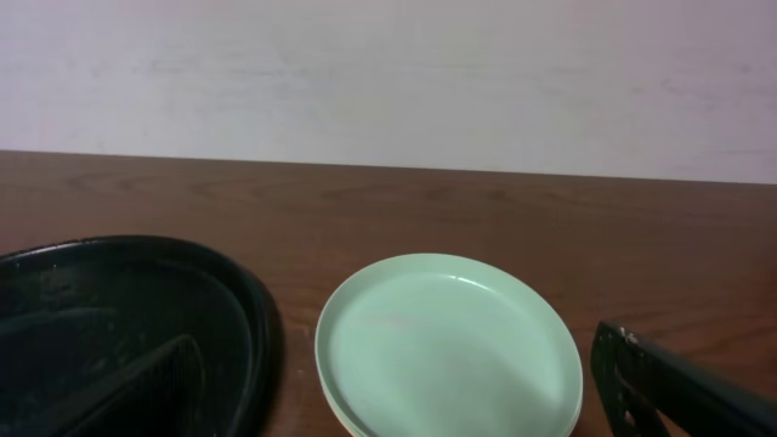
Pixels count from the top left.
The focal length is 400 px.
Operator: By how much, and which way, is the plate seen at <449, 358> off to the side of the gripper? A rough figure will do. Spell it out.
Robot: Five centimetres to the right.
Operator: Along the tool's pointing axis, how far past the tip is the plate seen at <449, 358>? A rough figure will do. Spell it out.
Robot: Fifteen centimetres.
